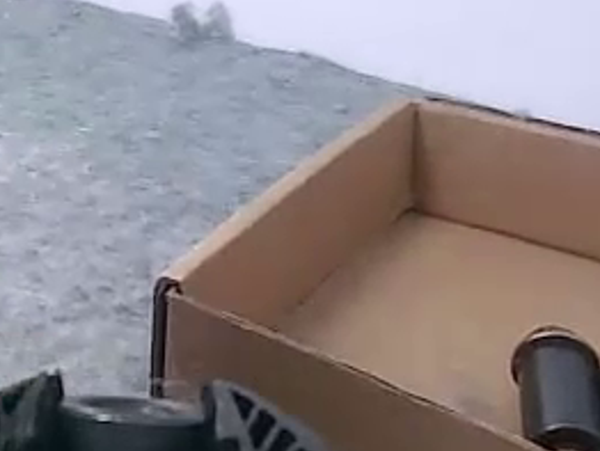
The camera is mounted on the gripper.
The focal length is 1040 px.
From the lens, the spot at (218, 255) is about 10.1 inches away.
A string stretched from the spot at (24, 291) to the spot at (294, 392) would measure 4.7 inches.
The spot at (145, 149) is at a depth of 16.1 inches.
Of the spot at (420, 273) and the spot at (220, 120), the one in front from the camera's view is the spot at (420, 273).
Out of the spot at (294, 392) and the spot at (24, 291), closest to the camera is the spot at (294, 392).
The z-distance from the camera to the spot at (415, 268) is 13.3 inches.
